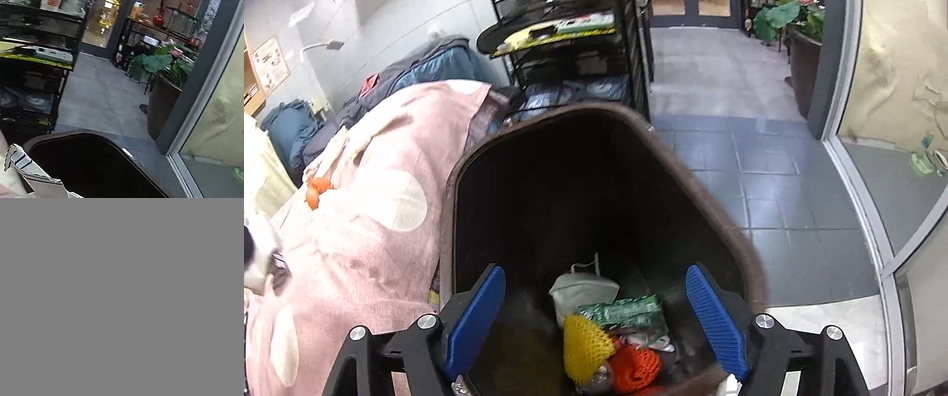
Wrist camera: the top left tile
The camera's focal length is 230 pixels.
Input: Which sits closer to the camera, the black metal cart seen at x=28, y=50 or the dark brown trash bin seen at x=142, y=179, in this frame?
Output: The dark brown trash bin
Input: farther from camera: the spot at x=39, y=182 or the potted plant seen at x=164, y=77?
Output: The potted plant seen at x=164, y=77
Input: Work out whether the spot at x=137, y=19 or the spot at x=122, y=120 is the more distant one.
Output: The spot at x=137, y=19
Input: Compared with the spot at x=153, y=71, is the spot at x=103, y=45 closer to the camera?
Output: No
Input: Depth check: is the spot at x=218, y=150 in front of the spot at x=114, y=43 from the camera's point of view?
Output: Yes
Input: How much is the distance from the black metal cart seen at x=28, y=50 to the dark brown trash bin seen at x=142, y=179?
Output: Approximately 0.47 m
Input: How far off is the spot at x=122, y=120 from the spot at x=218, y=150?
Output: Approximately 0.99 m
